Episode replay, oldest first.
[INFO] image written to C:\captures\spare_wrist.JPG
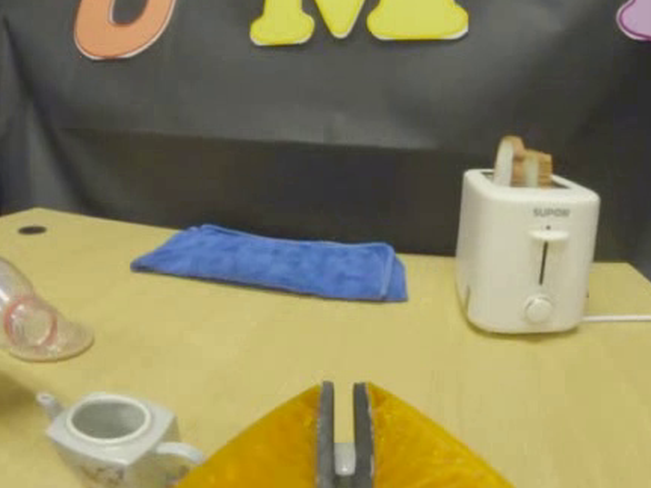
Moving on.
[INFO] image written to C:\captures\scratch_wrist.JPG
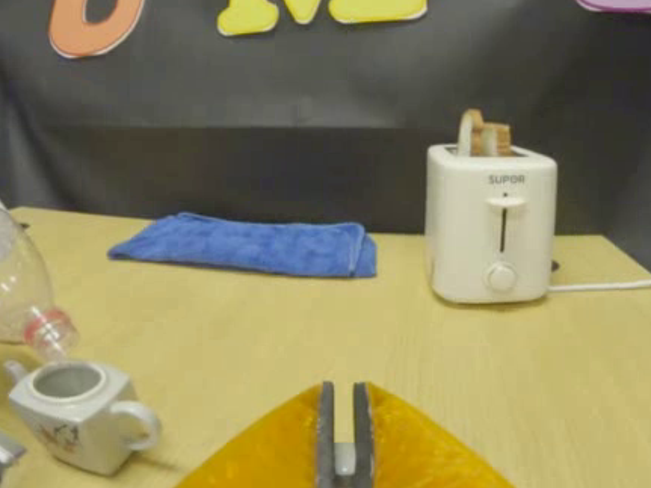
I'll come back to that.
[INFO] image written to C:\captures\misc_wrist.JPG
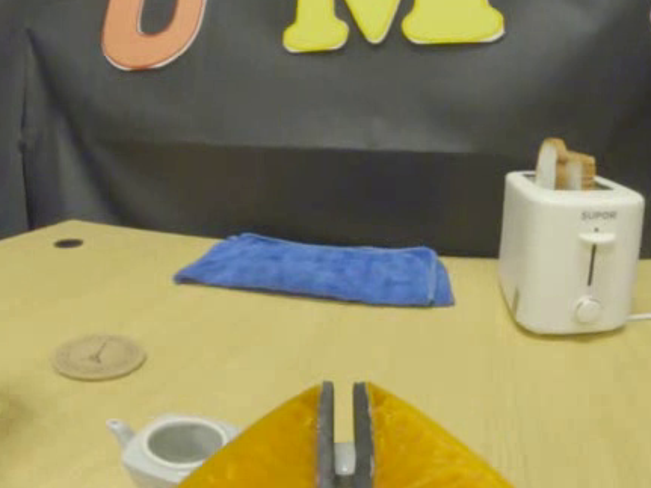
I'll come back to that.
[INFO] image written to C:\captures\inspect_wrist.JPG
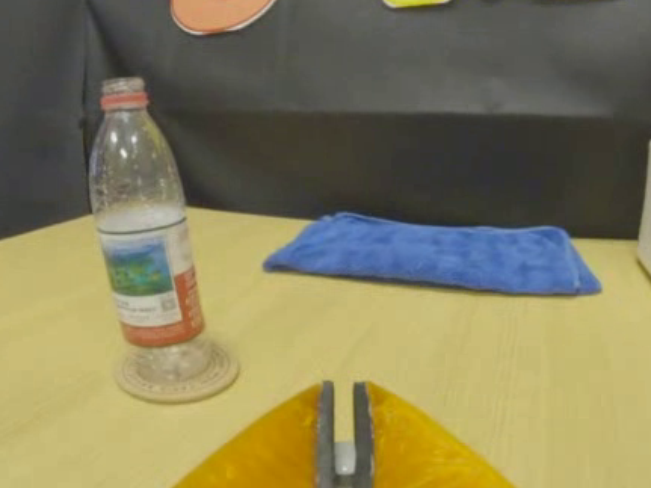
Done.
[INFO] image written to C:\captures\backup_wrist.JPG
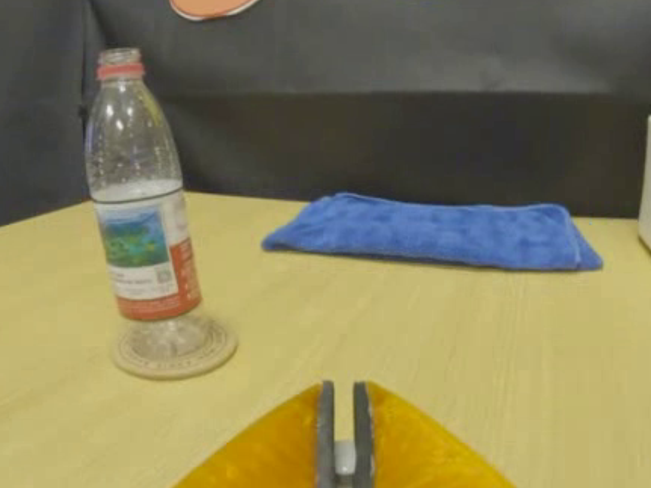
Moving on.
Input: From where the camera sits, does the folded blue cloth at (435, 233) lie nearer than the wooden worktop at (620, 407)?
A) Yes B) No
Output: B
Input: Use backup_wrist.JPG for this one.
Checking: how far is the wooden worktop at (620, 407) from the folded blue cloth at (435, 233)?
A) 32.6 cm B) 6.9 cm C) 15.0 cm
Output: A
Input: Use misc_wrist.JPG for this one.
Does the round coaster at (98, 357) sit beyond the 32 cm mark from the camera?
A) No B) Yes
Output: B
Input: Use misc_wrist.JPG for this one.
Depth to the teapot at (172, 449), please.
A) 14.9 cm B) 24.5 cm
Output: B
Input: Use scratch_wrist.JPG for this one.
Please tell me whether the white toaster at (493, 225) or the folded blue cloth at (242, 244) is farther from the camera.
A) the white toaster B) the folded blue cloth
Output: B
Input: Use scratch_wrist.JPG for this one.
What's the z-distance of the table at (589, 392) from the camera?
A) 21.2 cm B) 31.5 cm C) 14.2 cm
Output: B
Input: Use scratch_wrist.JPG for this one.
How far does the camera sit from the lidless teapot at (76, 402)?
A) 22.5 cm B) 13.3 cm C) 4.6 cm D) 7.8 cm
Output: A
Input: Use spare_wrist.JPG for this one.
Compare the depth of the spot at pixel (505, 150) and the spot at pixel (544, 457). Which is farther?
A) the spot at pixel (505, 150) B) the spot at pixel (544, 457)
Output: A
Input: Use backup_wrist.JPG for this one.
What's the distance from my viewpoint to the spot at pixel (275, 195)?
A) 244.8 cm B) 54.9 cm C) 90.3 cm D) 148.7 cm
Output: C
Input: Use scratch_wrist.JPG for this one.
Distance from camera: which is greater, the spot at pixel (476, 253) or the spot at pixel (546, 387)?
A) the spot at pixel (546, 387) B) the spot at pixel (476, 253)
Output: B
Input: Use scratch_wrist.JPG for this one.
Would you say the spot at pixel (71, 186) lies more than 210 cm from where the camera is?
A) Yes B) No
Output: B
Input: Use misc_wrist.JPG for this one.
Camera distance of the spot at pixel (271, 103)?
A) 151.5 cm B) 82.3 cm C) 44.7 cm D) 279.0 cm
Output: B
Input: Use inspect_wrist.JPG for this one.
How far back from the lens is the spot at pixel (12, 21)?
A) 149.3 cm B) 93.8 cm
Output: B
